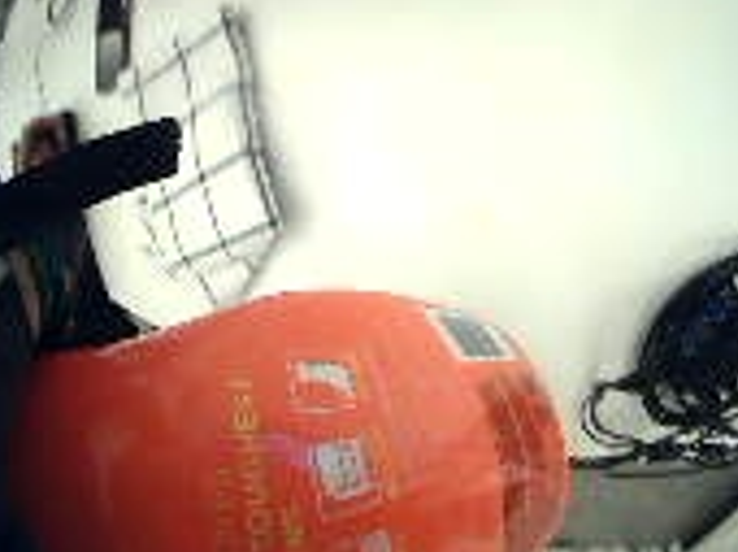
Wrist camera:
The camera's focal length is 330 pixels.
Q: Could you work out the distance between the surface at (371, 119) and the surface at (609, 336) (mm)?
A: 230 mm
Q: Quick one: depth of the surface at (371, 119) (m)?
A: 0.203 m
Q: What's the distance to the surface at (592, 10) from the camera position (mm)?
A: 124 mm
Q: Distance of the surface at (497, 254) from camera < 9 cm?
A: no
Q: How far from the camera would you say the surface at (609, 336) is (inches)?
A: 7.7 in
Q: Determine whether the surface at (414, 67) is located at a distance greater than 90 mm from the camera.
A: yes
